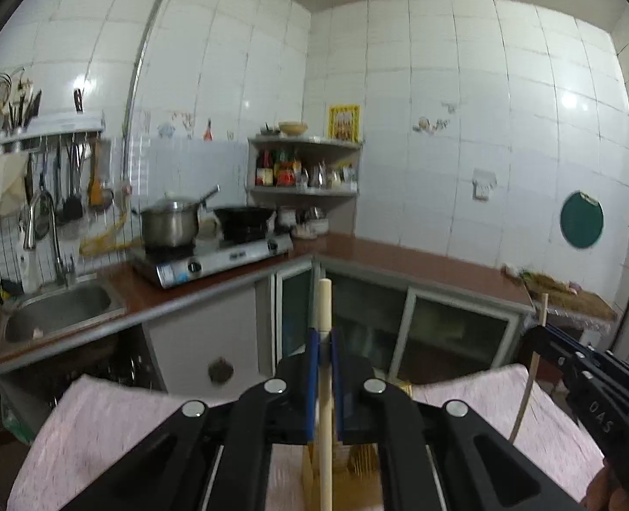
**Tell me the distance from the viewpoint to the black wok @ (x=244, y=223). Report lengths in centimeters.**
About 122.2 centimeters from the camera.

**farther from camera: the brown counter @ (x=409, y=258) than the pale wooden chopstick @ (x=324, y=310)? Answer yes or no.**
Yes.

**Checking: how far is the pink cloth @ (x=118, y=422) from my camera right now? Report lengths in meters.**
Looks like 0.295 meters.

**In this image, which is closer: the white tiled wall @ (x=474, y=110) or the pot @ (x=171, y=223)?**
The pot, I think.

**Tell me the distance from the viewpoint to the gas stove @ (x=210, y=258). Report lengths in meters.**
Around 0.942 meters.

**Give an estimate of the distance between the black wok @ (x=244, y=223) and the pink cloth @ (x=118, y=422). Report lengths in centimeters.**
Just about 102.3 centimeters.

